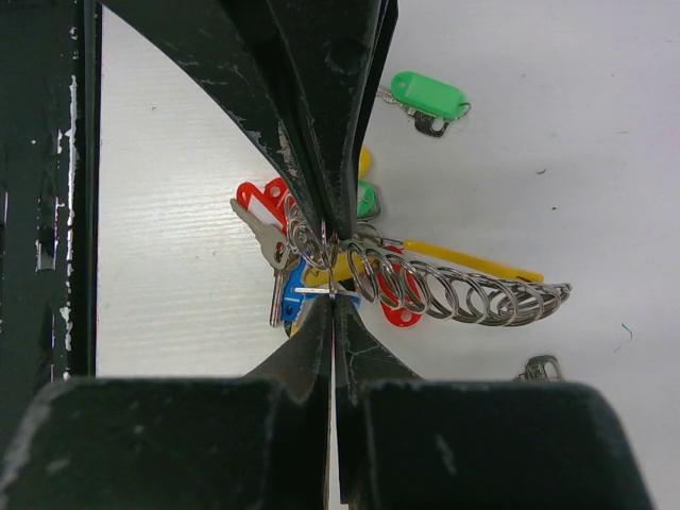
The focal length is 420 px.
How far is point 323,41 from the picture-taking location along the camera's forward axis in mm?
75

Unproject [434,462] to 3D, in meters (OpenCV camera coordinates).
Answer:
(0.007, 0.015, 0.030)

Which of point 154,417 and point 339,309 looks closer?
point 154,417

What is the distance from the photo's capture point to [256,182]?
0.25m

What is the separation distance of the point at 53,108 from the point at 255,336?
18.7 cm

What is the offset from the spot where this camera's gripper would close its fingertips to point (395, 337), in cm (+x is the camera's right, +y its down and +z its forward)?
(3.3, 2.9, 8.6)

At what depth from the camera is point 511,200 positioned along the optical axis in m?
0.25

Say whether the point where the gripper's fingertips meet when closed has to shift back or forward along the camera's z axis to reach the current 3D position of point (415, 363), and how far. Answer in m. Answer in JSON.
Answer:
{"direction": "forward", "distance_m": 0.084}

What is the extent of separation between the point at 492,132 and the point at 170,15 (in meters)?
0.23

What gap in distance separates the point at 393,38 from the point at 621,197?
6.76 inches

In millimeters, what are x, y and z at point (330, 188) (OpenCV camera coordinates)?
(-3, -19, 118)

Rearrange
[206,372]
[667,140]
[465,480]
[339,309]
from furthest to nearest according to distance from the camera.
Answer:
[667,140], [206,372], [339,309], [465,480]

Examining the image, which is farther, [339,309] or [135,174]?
[135,174]

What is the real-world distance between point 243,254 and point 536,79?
0.21 m

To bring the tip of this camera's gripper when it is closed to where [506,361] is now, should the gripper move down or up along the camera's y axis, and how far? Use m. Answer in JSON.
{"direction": "down", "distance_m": 0.043}

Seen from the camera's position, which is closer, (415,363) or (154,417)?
(154,417)

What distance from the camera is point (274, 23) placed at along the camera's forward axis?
0.08 m

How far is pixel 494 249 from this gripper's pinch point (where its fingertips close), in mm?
134

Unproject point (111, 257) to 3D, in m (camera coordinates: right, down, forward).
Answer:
(-0.133, 0.001, 0.240)

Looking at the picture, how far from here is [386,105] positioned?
257 millimetres

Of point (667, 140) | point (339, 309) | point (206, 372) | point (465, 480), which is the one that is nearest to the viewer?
point (465, 480)

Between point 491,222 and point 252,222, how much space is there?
0.463ft

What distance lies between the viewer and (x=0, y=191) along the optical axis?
0.24 metres

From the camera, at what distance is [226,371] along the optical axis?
23.1 centimetres

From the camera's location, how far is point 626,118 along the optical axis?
0.845 ft

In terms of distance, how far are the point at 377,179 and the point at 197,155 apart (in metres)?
0.11

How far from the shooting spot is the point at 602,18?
0.27m
